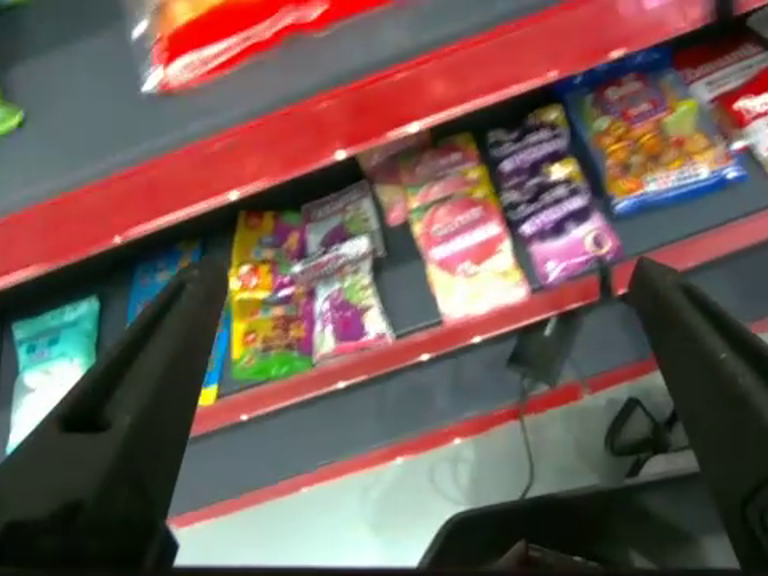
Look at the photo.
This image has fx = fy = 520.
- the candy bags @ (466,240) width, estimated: 11.5 cm
